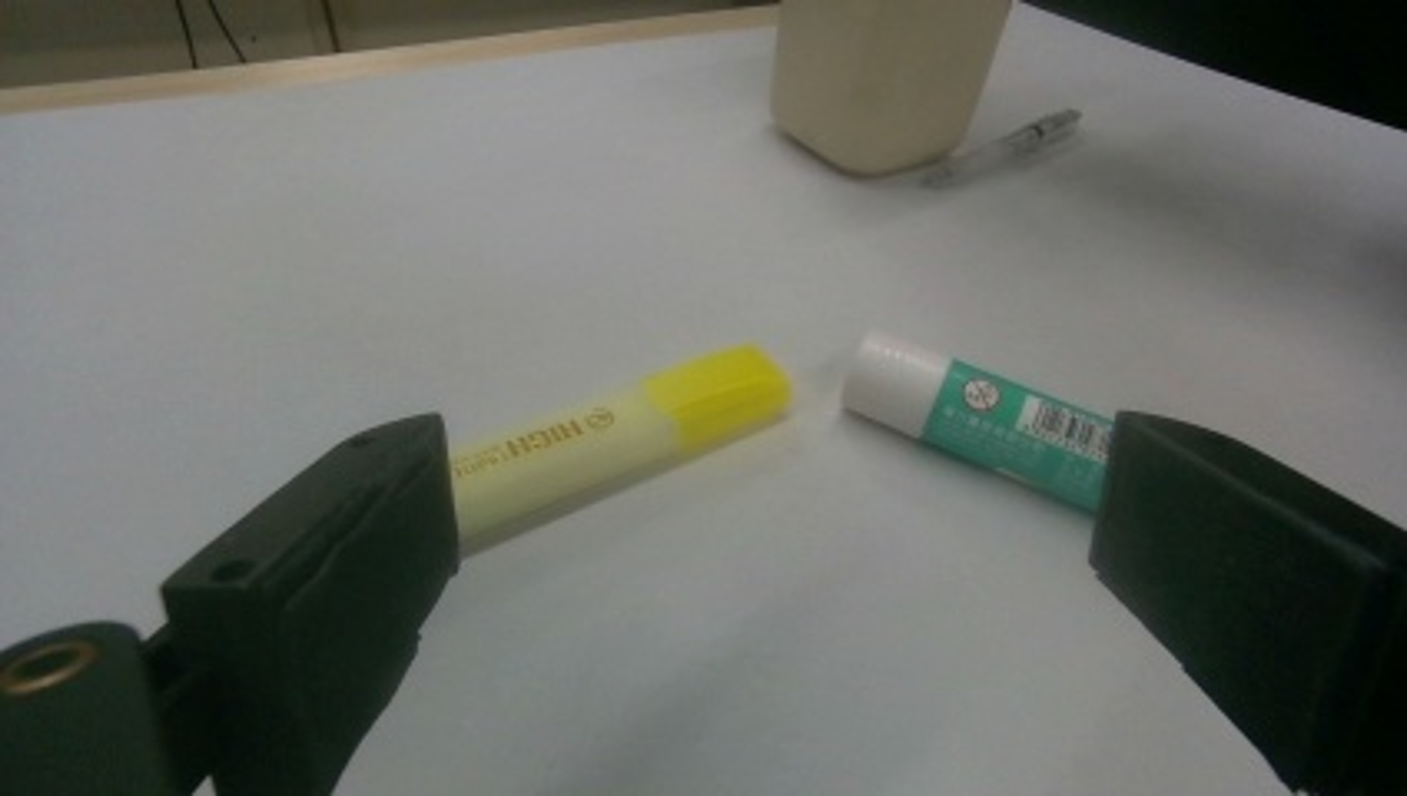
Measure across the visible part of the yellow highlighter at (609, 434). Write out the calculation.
Real span ≈ 2.2 cm
Opposite edges: (594, 400), (628, 475)
Span in the image = √((628 - 594)² + (475 - 400)²) = 82 px
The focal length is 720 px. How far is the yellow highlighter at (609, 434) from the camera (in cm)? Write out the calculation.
Distance = focal length × real span / span in the image = 720 × 2.2 / 82 = 19.3 cm
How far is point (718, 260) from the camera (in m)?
0.28
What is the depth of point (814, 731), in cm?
15.1
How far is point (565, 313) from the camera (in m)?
0.24
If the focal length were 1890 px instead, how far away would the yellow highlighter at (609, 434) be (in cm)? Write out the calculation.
Distance = focal length × real span / span in the image = 1890 × 2.2 / 82 = 50.7 cm
